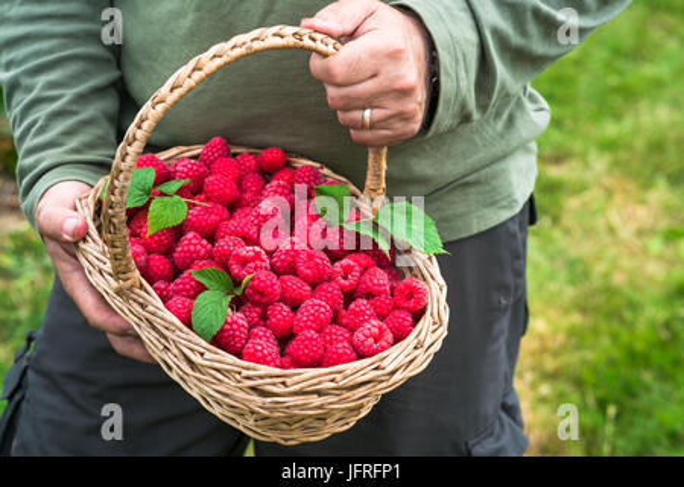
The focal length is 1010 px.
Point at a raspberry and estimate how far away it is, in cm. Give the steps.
Pixel: (204, 219)
Endpoints: (183, 227), (227, 210)
Size in the image = sqrt((227 - 183)**2 + (227 - 210)**2) = 47 px
Actual size ~ 3.8 cm
Distance from the camera = focal length * actual size / size in the image = 1010 * 3.8 / 47 = 81.7 cm
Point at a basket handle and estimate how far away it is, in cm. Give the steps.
Pixel: (178, 93)
Endpoints: (102, 212), (327, 35)
Size in the image = sqrt((327 - 102)**2 + (212 - 35)**2) = 286 px
Actual size ~ 20.4 cm
Distance from the camera = focal length * actual size / size in the image = 1010 * 20.4 / 286 = 72.0 cm
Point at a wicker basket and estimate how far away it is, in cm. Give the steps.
Pixel: (209, 364)
Endpoints: (142, 108), (330, 434)
Size in the image = sqrt((330 - 142)**2 + (434 - 108)**2) = 376 px
Actual size ~ 27.3 cm
Distance from the camera = focal length * actual size / size in the image = 1010 * 27.3 / 376 = 73.3 cm
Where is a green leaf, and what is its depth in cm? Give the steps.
Pixel: (411, 227)
Endpoints: (380, 207), (446, 251)
Size in the image = sqrt((446 - 380)**2 + (251 - 207)**2) = 79 px
Actual size ~ 6.0 cm
Distance from the camera = focal length * actual size / size in the image = 1010 * 6.0 / 79 = 76.7 cm
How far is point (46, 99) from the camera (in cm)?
87.6
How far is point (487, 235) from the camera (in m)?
0.899
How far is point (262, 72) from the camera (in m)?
0.810
